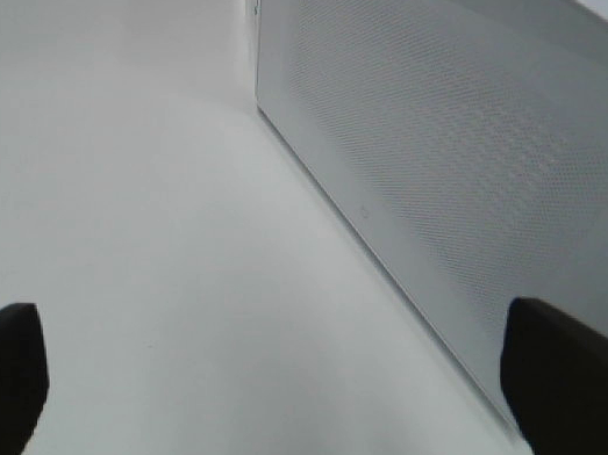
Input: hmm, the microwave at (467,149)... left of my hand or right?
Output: right
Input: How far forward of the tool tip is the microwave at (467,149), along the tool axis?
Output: 0.194 m
